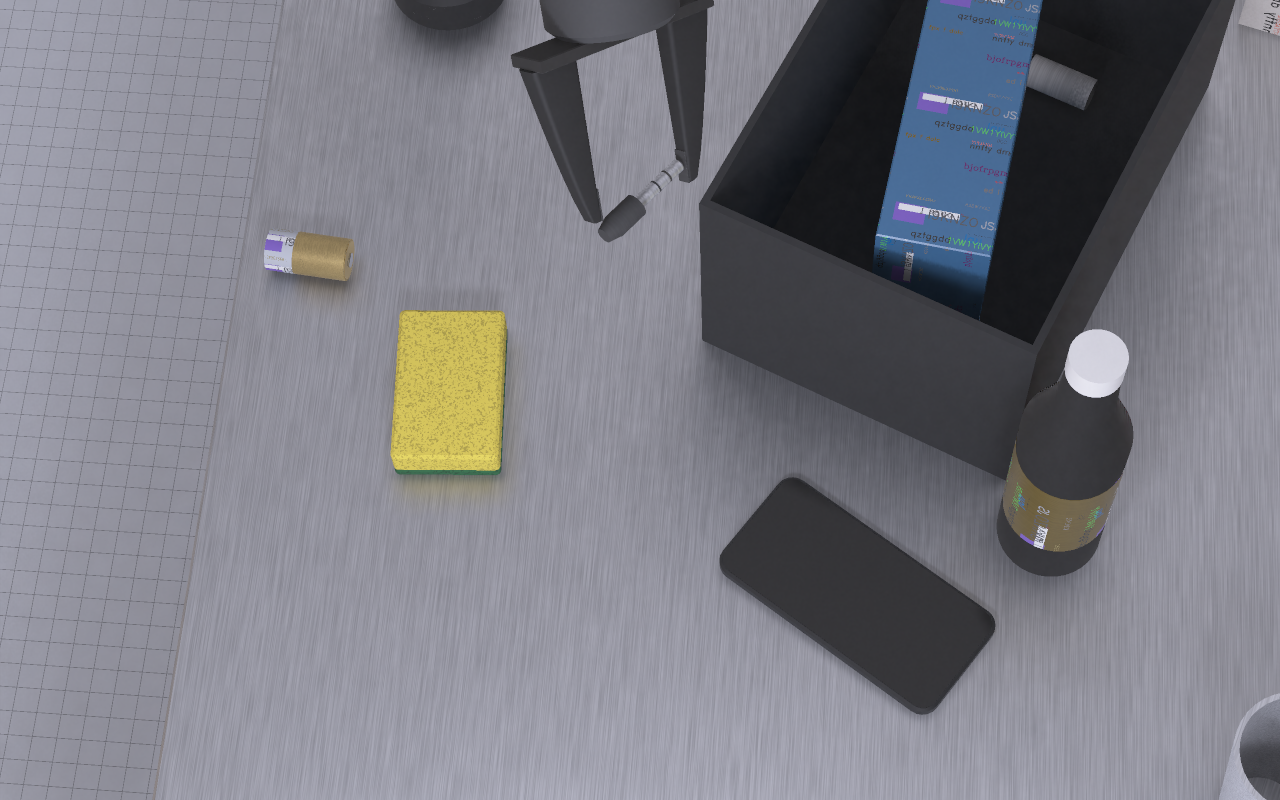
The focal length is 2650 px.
1. How long would a straight line from the cylinder at (x=1061, y=82) to the battery at (x=309, y=254) be (cm)?
47
2. How far away from the viewer does the bottle at (x=1068, y=461) sit (cm)?
139
3. Tell me how far into the scene the cylinder at (x=1061, y=82) sits, measured from the camera. (in cm)
163
4. Please verify whether the lens is less than 60 cm from the box at (x=956, y=149). Write 1 for yes and 0 for no.
0
5. What is the distance between the camera and the battery at (x=309, y=254) (cm)?
160
6. what depth is pixel (x=1093, y=717) at
(in cm)
149
7. what is distance between the bottle at (x=1068, y=461) and pixel (x=1025, y=558)
(in cm)
14
8. Q: distance between the box at (x=956, y=149) and pixel (x=802, y=718) (cm)?
33
